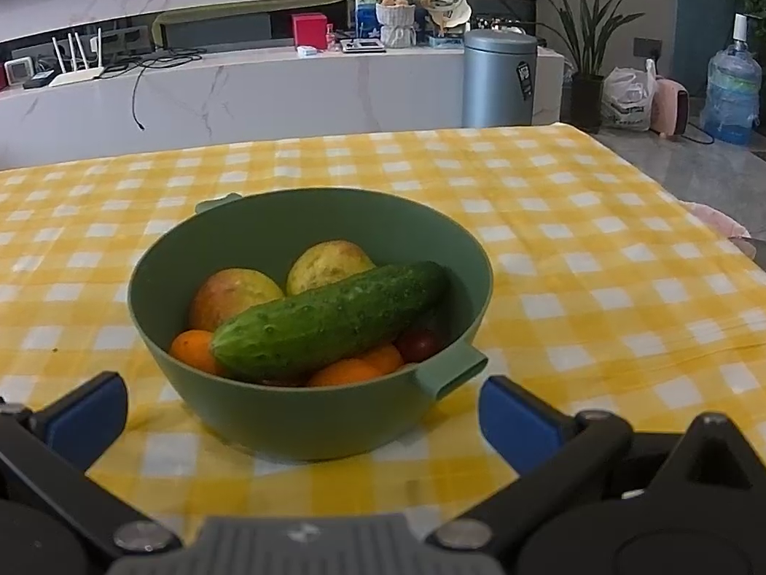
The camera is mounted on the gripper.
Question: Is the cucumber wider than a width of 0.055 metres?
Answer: nope

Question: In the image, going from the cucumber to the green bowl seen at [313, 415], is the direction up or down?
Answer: down

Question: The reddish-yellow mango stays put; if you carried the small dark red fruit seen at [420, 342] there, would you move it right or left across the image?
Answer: left

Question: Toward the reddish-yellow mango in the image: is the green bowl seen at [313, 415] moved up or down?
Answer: up

